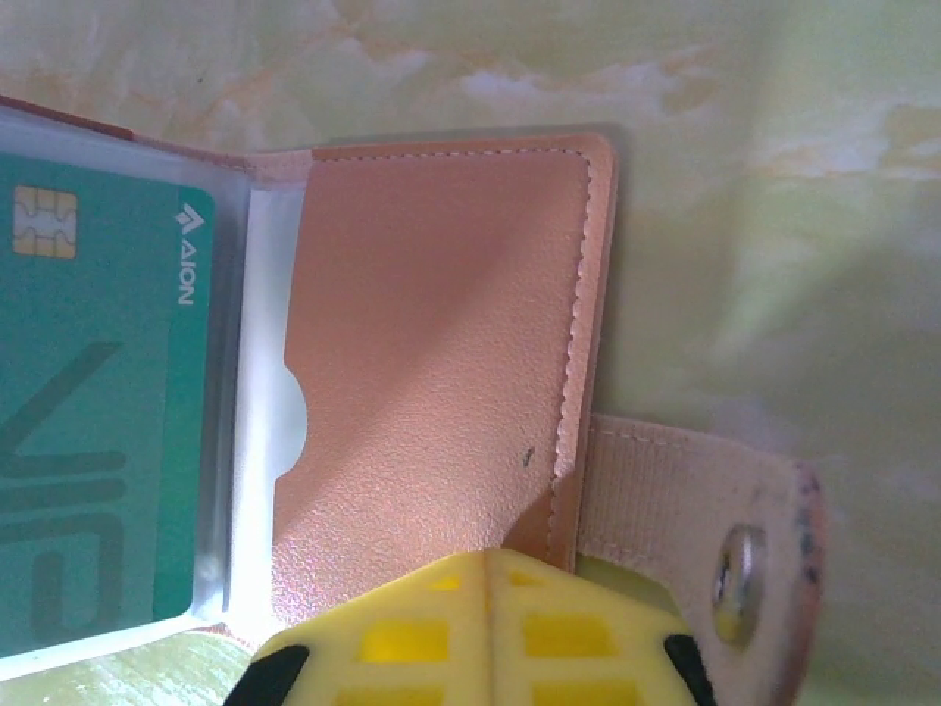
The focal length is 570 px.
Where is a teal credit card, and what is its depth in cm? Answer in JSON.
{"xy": [106, 253], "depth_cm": 9.4}
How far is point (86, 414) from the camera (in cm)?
9.3
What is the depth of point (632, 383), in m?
0.086
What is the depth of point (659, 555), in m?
0.083
